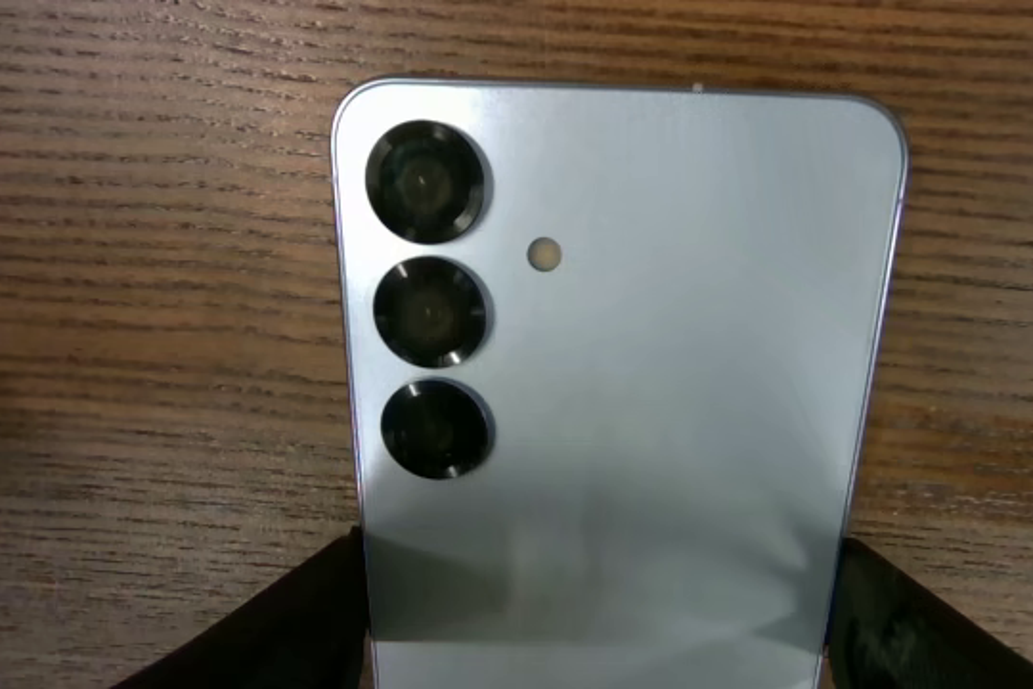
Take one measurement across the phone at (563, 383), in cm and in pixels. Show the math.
Actual span ≈ 7.0 cm
Endpoints: (351, 383), (869, 383)
Span in the image = 869 - 351 = 518 px
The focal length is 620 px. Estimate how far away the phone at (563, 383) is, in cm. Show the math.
Depth = focal length × actual span / span in the image = 620 × 7.0 / 518 = 8.4 cm
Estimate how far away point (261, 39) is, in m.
0.080
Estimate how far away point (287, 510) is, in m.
0.098
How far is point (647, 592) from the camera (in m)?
0.091
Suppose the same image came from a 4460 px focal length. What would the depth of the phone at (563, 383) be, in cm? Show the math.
Depth = focal length × actual span / span in the image = 4460 × 7.0 / 518 = 60.3 cm
